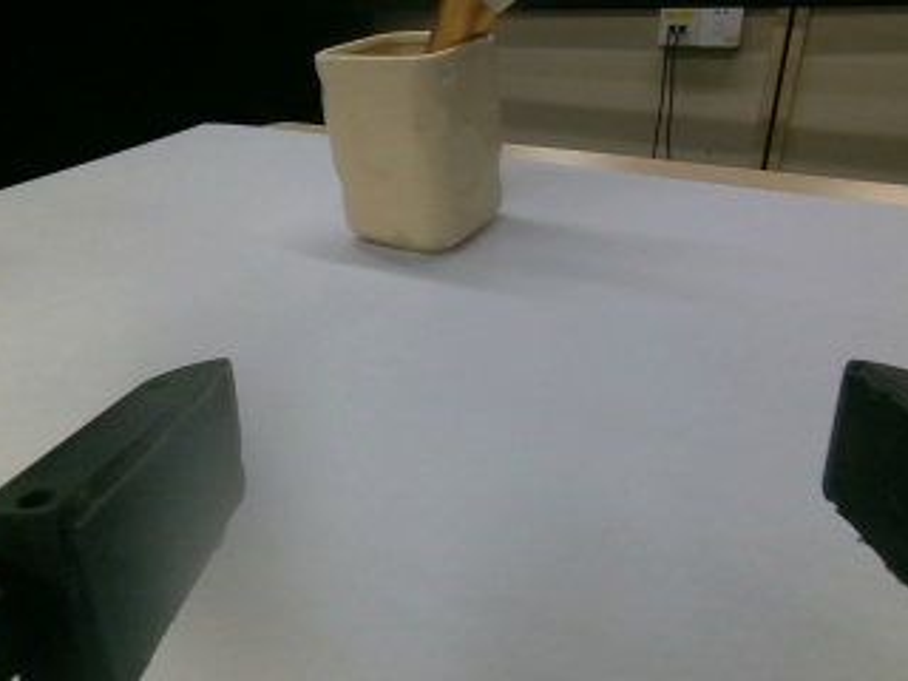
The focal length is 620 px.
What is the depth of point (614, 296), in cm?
30.6
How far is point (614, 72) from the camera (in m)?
1.465
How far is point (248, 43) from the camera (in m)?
1.222
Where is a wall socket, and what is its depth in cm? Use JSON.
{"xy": [722, 32], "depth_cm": 130.1}
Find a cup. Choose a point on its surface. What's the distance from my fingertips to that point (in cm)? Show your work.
Where the fingertips would meet: at (524, 375), depth ≈ 11.2 cm
Cup: at (407, 97), depth ≈ 30.7 cm
Ahead = object depth − fingertip depth = 30.7 − 11.2 = 19.5 cm
Right of the fingertips ≈ -4.3 cm
Down from the fingertips ≈ -12.7 cm
Straight-line distance = √(ahead² + right² + down²) = √(19.5² + (-4.3)² + (-12.7)²) = 23.7 cm
